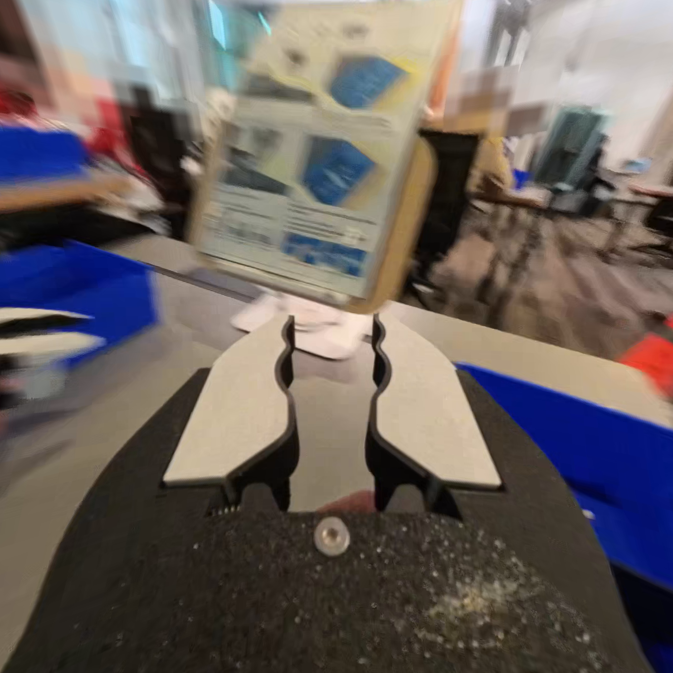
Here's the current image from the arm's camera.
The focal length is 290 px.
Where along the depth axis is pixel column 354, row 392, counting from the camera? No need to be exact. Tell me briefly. I'd say 42 centimeters.
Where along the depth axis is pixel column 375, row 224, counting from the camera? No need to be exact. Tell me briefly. I'd say 37 centimeters.
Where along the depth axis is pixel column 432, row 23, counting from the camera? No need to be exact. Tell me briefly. I'd say 37 centimeters.
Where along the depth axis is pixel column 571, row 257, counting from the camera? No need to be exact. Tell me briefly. I'd say 338 centimeters.
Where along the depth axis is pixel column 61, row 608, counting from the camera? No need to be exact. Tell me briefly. I'd say 4 centimeters.
